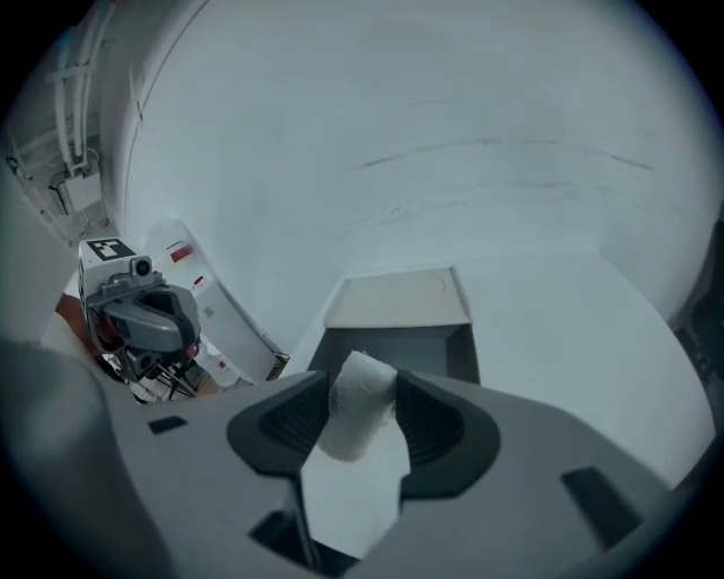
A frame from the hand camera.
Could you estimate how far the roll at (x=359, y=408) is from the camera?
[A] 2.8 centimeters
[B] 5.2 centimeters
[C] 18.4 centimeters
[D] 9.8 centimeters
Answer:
[D] 9.8 centimeters
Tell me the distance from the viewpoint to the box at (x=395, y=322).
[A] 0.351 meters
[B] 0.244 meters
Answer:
[B] 0.244 meters
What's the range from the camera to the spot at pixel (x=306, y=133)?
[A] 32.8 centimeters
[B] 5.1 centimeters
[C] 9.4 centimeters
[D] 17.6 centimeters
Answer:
[A] 32.8 centimeters
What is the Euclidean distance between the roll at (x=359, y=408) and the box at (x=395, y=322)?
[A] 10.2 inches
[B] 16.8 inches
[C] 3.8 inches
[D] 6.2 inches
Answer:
[D] 6.2 inches
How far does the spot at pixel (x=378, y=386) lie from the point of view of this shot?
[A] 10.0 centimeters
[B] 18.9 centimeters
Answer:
[A] 10.0 centimeters
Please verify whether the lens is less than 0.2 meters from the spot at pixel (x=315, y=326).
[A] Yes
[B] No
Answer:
[B] No
